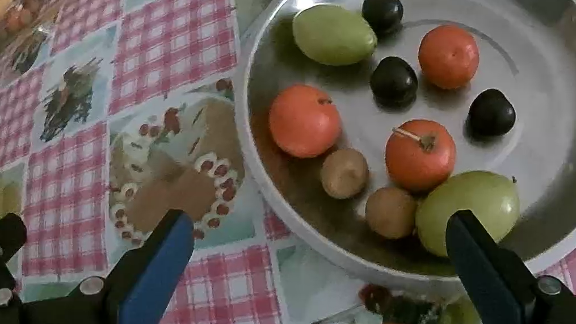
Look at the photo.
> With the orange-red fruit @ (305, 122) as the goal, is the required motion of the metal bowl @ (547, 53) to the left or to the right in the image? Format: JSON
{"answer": "left"}
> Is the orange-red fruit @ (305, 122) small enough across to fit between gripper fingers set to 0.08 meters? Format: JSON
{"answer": true}
